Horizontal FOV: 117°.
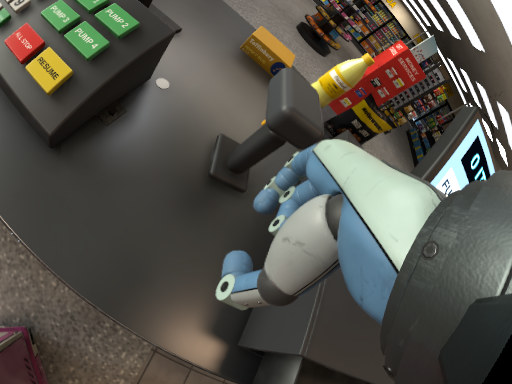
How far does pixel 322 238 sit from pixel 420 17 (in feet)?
29.93

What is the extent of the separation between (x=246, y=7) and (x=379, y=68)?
2.09 meters

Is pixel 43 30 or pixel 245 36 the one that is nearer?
pixel 43 30

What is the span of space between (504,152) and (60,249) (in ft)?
25.47

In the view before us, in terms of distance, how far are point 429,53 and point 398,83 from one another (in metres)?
0.63

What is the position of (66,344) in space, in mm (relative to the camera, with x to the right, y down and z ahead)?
(-766, 616, 673)

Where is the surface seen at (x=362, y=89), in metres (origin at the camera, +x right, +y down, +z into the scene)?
(1.201, -1.156, 2.491)

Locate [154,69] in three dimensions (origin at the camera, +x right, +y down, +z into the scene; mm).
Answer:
(-155, -187, 330)

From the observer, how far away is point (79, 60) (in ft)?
0.72

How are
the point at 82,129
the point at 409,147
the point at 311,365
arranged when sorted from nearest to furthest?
the point at 82,129 < the point at 311,365 < the point at 409,147

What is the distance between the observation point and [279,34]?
319.4 cm

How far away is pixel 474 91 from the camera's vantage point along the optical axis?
14.889 ft

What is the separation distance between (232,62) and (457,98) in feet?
37.25

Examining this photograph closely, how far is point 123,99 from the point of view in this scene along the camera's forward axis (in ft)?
1.02

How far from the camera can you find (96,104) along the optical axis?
0.829ft

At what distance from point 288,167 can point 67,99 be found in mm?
254

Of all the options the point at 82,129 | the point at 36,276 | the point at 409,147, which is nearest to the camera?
the point at 82,129

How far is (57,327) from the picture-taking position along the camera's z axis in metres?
0.68

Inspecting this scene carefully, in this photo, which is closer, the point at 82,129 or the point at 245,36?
the point at 82,129

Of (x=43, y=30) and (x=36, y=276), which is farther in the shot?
(x=36, y=276)

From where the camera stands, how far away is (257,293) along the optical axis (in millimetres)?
95

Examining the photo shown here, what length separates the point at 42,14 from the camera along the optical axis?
18.3cm

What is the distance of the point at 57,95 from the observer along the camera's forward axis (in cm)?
20.6
